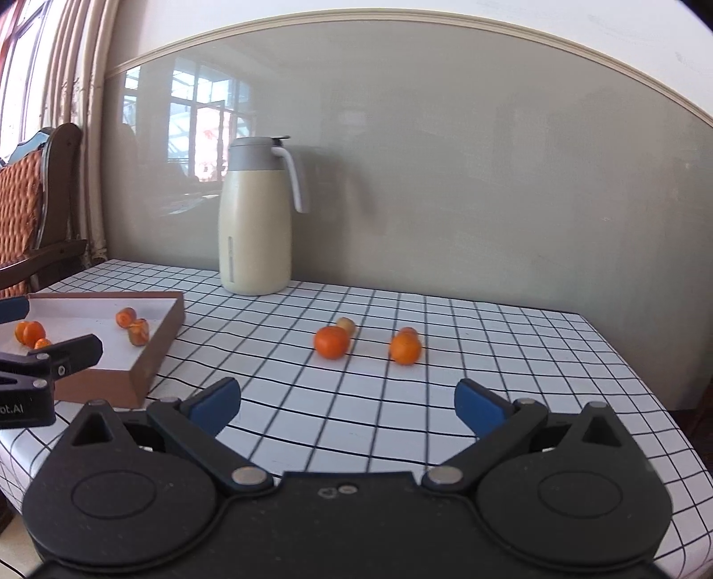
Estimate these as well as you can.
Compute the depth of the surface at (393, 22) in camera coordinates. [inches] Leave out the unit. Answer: 18.2
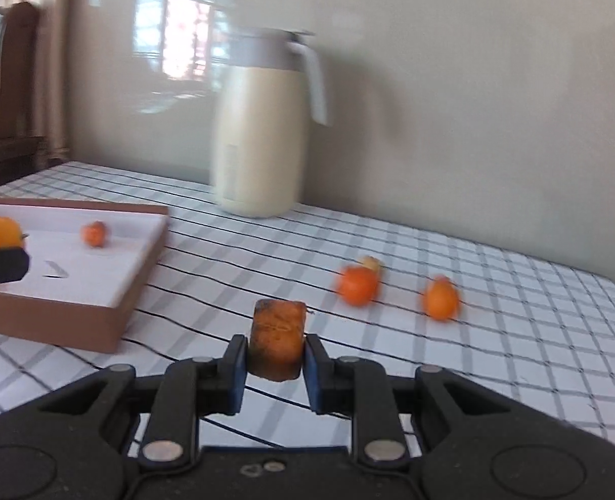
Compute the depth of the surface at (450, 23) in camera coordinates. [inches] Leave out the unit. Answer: 18.7
